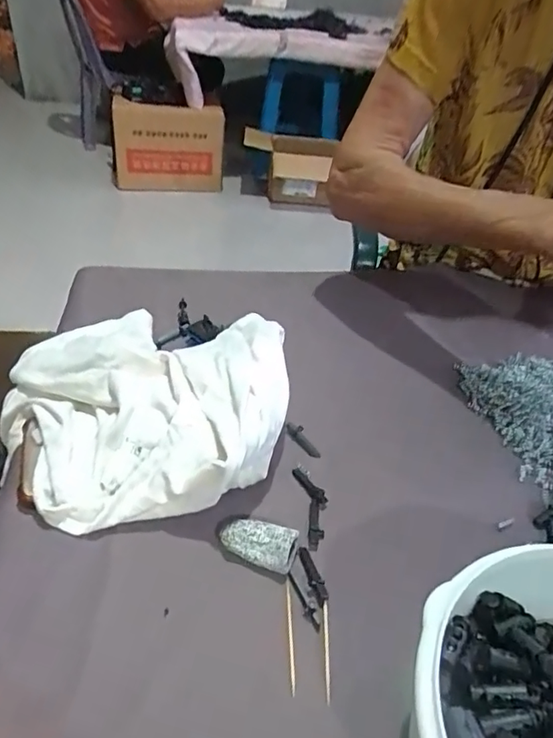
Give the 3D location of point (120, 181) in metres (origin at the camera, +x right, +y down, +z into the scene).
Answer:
(-0.598, -0.718, 2.061)

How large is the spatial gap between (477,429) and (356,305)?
0.647 ft

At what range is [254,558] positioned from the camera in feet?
1.059

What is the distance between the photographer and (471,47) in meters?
0.531

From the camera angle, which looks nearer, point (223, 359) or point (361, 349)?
point (223, 359)

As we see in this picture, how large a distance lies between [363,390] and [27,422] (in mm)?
267

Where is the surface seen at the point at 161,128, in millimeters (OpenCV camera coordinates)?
(-411, -857, 1912)

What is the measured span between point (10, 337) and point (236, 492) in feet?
2.025

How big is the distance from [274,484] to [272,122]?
220.0cm

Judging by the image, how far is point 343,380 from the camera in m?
0.479

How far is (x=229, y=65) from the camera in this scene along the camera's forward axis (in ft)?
7.481

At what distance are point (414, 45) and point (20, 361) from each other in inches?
16.77

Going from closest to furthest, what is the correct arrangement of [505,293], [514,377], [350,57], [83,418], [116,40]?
[83,418] < [514,377] < [505,293] < [350,57] < [116,40]

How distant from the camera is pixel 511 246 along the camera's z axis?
15.79 inches

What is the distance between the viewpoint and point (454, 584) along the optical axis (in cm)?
24.4

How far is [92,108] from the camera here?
2.269m

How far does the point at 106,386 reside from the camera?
392mm

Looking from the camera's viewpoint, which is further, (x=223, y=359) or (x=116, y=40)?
(x=116, y=40)

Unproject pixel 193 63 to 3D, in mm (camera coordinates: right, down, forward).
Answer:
(-288, -1064, 1868)

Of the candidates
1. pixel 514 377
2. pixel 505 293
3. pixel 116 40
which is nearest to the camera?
pixel 514 377

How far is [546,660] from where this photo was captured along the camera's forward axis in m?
0.241

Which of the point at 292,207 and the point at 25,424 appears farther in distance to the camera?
the point at 292,207

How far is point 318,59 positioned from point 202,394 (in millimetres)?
1740
